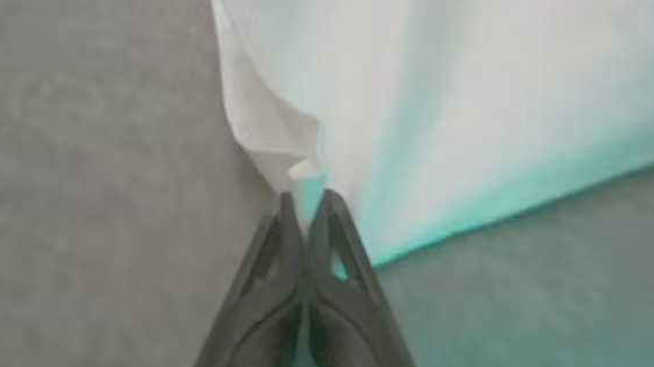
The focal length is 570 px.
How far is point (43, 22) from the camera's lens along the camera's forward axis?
138mm

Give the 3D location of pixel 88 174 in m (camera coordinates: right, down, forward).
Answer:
(-0.048, -0.002, 0.112)

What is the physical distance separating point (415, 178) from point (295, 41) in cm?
4.2

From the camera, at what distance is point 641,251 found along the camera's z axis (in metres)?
0.11

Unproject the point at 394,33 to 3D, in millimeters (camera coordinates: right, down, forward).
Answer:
(14, -32, 119)

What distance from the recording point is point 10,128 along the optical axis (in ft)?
0.39

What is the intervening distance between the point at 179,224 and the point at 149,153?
0.062ft

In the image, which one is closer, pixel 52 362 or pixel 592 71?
pixel 52 362

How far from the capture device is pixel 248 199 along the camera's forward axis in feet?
0.36

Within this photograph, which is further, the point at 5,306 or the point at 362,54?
the point at 362,54

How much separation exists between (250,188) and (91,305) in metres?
0.04

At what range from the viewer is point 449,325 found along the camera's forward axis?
9.8cm

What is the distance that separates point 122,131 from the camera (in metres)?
0.12

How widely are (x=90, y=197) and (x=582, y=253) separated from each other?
0.308 feet

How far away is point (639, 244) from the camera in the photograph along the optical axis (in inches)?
4.30

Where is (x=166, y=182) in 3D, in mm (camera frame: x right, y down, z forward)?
(-32, 0, 112)

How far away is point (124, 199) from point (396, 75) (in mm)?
59

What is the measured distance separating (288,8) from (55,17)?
61 mm

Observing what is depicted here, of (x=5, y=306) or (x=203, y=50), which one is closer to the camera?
(x=5, y=306)

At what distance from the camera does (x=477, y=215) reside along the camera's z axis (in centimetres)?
10.5

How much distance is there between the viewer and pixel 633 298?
0.337 feet
